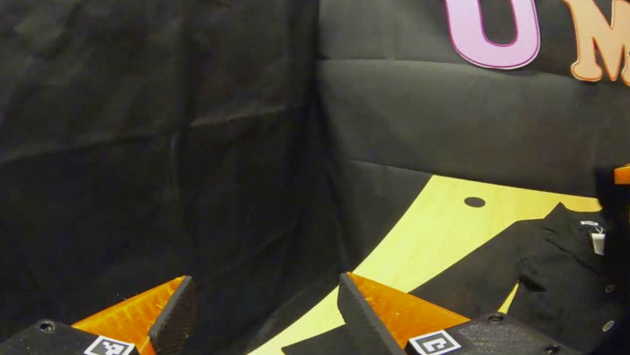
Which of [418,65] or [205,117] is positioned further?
[418,65]

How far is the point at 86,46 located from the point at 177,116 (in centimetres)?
21.7

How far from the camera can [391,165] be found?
870mm

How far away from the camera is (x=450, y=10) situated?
2.025 ft

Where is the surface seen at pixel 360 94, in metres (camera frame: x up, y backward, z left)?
(0.289, -0.852, -0.149)

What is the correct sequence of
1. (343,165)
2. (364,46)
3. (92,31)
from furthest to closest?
(343,165) > (364,46) > (92,31)

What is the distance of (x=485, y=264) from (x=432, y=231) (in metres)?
0.132

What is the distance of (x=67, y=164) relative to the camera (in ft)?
0.979

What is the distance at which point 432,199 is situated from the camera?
1.984 feet

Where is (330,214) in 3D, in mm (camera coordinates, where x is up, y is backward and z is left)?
(-156, -1037, -60)

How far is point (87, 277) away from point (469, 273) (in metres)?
0.606

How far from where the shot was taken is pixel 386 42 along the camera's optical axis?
757mm

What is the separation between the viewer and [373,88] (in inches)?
32.50

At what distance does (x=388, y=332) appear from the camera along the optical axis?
91 millimetres

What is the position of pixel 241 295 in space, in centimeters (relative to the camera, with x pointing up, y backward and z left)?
(-36.9, -69.5, 18.1)

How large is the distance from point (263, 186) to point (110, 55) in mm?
484

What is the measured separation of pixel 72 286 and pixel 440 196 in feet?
2.492

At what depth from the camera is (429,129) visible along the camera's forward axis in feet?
2.522

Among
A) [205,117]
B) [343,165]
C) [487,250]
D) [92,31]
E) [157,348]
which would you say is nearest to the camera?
[157,348]

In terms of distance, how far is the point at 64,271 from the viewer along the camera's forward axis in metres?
0.306

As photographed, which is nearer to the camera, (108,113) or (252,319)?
(108,113)

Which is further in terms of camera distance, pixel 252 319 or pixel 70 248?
pixel 252 319

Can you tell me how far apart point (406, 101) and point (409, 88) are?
0.142ft
